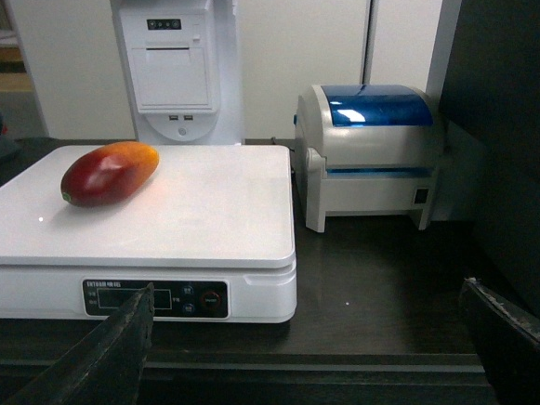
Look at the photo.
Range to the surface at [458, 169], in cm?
49.2 cm
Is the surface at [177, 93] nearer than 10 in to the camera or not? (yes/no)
no
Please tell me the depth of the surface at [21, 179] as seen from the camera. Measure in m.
0.470 m
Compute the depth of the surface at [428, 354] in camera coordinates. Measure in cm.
34.6 cm
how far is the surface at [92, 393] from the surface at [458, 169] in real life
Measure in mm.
512 mm
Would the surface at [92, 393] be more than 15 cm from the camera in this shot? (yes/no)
no
